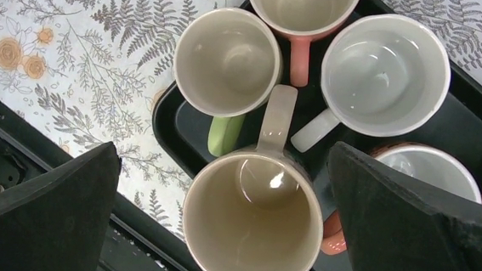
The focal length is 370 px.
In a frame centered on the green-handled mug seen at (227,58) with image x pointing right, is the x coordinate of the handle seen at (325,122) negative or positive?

positive

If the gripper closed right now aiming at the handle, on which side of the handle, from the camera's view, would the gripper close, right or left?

left

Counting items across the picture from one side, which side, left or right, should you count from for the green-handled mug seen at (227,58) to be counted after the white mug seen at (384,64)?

right

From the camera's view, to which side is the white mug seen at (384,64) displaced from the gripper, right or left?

right

